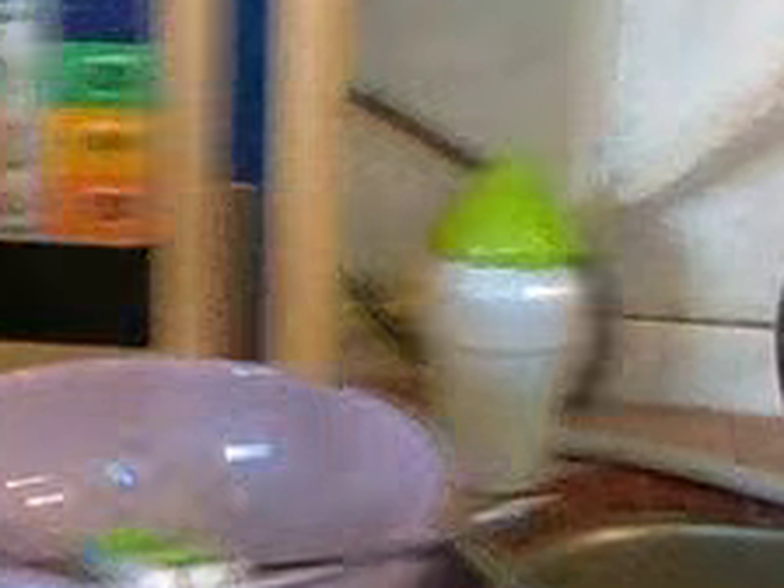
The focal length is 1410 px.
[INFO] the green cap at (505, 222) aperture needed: 4.0 cm
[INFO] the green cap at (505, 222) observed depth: 46.0 cm
